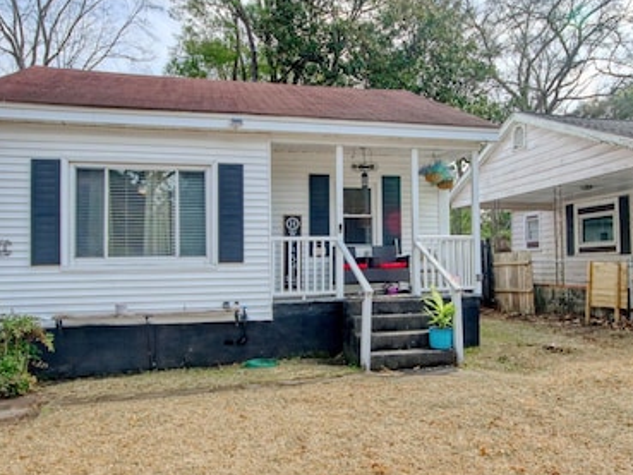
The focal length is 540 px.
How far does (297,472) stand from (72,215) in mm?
5389

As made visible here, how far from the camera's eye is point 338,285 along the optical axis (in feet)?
26.5

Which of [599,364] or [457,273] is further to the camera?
[457,273]

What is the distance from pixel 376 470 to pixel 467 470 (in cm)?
61

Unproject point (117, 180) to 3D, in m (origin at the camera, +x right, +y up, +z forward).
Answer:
(-2.62, 0.75, 7.88)

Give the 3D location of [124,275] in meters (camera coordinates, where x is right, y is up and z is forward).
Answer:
(-2.51, -0.52, 7.74)

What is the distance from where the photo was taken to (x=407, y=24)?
20139mm

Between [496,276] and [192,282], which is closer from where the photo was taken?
[192,282]

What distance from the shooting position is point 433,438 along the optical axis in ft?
13.7

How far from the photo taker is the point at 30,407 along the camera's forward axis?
6.10m

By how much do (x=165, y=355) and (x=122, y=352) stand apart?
1.76 feet

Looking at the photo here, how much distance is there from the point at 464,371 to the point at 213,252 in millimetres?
3793

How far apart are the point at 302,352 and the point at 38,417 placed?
3.43 meters

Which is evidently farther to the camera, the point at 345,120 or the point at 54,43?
the point at 54,43

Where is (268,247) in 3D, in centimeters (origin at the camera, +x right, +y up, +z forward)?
(-64, -16, 800)

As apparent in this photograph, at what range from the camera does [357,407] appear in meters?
5.19

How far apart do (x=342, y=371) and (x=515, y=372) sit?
2195mm

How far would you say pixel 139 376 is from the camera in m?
7.46

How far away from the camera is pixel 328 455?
3.94 m

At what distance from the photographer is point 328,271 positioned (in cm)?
859

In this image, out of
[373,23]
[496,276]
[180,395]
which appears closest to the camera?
[180,395]

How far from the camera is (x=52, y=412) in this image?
5.80 metres

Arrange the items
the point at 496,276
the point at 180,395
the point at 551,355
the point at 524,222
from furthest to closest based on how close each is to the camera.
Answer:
1. the point at 524,222
2. the point at 496,276
3. the point at 551,355
4. the point at 180,395
